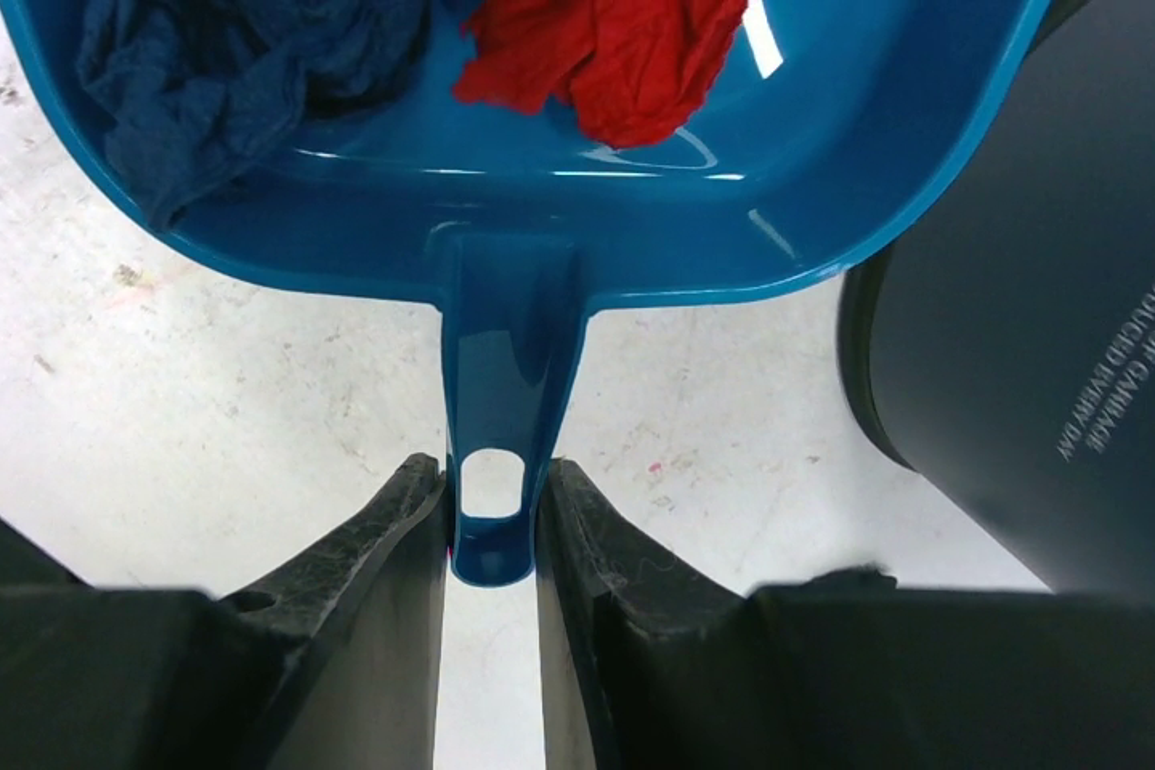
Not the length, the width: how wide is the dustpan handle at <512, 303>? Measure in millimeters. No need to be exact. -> Approx. 20 mm
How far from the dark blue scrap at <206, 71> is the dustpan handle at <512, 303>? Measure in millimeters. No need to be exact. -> Approx. 49 mm
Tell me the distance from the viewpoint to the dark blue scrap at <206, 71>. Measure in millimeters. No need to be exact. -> Approx. 82 mm
